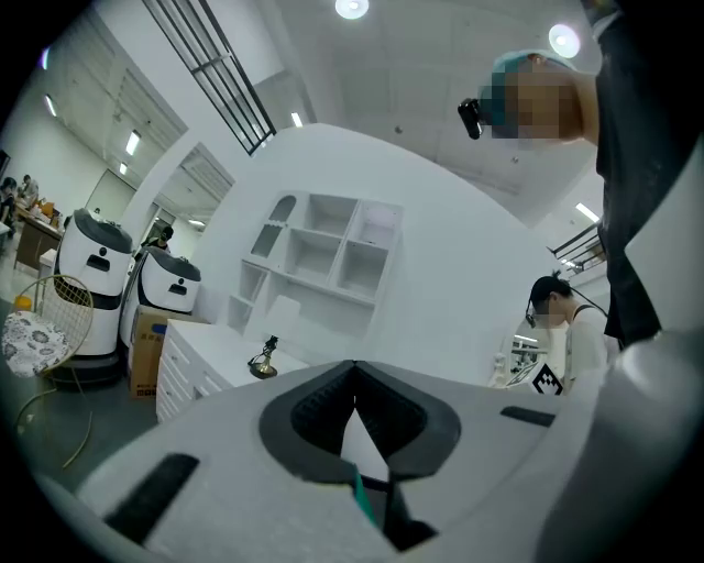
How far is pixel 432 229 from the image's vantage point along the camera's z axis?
1.185 m

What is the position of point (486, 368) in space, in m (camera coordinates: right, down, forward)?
(0.881, 0.587, 0.840)

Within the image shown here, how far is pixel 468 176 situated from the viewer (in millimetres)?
3737

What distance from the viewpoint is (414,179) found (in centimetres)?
136.9

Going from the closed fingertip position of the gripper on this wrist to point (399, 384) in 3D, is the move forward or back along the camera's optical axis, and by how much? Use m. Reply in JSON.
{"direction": "back", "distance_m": 0.037}

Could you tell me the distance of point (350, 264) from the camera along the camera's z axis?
1.135m

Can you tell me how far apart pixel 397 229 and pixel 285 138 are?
8.630 feet

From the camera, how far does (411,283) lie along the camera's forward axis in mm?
1085

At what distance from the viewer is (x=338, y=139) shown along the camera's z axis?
5.844 ft

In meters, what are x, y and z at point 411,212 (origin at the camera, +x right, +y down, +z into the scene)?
(0.480, -0.547, 1.253)

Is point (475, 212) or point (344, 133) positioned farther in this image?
point (344, 133)

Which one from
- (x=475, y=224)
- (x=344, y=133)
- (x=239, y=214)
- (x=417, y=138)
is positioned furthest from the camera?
(x=417, y=138)

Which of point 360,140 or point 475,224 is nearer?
point 475,224

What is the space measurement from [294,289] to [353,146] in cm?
178.1

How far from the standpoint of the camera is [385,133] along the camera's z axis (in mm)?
3663

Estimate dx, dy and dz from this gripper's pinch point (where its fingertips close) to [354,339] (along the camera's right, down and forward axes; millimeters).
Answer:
(5, 329, 925)

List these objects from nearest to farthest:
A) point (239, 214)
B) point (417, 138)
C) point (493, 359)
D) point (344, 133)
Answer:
1. point (493, 359)
2. point (239, 214)
3. point (344, 133)
4. point (417, 138)

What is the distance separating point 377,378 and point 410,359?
1.029 meters

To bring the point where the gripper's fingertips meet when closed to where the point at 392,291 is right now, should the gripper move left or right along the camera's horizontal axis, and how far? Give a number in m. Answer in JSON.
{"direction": "right", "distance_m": 0.255}

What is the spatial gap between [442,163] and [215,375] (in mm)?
5992

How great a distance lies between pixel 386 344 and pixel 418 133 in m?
5.100

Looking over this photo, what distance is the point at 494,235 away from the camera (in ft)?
3.604

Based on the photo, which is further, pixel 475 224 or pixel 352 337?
pixel 475 224

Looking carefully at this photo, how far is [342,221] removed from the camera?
1.305 meters

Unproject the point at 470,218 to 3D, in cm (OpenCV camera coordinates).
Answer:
(98.0, -51.7, 117.3)

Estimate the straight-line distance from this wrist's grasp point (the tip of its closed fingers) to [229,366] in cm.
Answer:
77.5

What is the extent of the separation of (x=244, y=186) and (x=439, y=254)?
2382mm
